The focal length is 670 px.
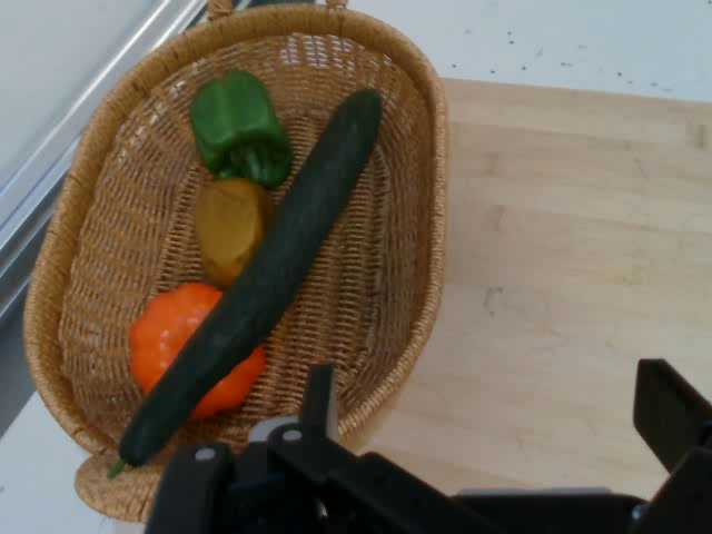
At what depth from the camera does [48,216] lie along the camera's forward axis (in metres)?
0.619

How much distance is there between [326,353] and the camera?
17.83 inches

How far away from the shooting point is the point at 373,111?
1.682 feet

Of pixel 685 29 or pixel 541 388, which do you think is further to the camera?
pixel 685 29

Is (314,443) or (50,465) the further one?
(50,465)

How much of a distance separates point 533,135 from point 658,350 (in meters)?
0.195

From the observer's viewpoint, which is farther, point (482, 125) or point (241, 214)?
point (482, 125)

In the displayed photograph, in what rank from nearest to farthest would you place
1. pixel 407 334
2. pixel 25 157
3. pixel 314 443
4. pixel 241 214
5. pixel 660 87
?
pixel 314 443
pixel 407 334
pixel 241 214
pixel 660 87
pixel 25 157

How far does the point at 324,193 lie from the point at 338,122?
73 mm

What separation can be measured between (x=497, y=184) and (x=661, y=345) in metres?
0.165

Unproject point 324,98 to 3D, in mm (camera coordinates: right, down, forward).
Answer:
(-27, -139, 556)

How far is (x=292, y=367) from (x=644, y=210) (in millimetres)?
272

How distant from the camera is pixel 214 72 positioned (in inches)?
21.60

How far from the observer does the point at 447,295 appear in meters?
0.473

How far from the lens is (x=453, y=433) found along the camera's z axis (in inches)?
16.70

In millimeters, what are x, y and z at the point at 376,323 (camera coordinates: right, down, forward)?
(13, 39, 455)

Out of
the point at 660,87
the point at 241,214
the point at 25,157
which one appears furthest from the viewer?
the point at 25,157

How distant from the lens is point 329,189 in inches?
18.09

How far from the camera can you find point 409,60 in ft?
1.589

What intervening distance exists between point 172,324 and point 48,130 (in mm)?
352

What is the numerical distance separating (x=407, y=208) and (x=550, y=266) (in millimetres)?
108

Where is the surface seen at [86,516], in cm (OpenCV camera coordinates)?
(-17.6, 16.3, 44.1)

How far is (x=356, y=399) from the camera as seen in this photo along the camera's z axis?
1.370ft
